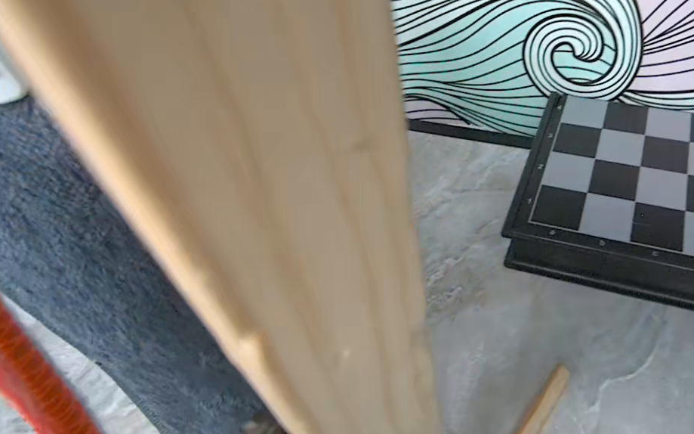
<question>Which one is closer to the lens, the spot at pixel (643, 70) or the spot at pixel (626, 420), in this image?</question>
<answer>the spot at pixel (626, 420)</answer>
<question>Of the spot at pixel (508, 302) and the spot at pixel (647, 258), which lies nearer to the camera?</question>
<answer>the spot at pixel (647, 258)</answer>
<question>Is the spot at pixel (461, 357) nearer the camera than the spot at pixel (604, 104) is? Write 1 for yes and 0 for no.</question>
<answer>1</answer>
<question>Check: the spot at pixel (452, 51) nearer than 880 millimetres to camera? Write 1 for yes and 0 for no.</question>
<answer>1</answer>
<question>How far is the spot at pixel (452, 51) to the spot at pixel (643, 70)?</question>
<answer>193 millimetres</answer>
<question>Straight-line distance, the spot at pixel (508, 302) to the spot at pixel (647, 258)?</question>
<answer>117 millimetres</answer>
